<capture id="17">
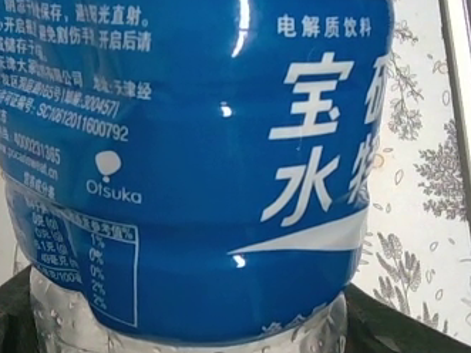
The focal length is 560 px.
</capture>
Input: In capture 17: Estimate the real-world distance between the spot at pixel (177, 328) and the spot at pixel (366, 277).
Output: around 24.2 cm
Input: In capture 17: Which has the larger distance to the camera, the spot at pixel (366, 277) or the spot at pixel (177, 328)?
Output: the spot at pixel (366, 277)
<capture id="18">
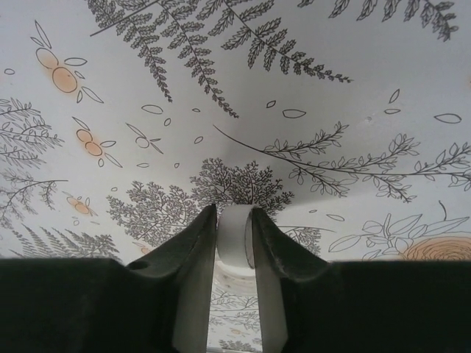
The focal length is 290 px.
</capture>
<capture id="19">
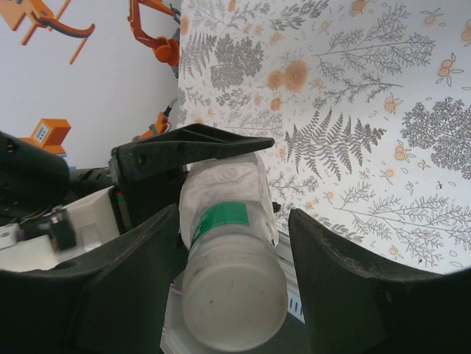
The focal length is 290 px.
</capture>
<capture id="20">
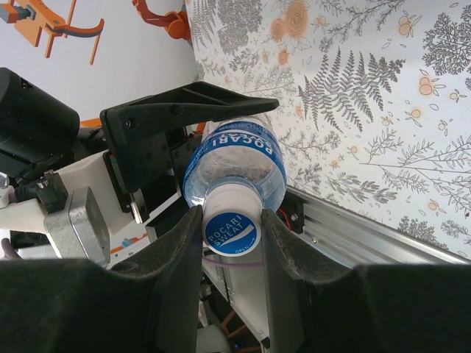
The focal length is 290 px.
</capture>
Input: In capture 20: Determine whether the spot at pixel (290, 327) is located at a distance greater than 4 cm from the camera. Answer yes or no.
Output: yes
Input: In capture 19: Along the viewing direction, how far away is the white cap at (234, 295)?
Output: around 10.1 cm
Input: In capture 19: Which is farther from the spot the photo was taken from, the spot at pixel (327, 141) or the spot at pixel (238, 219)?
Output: the spot at pixel (327, 141)
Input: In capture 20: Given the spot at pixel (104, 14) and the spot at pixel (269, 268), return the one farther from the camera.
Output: the spot at pixel (104, 14)
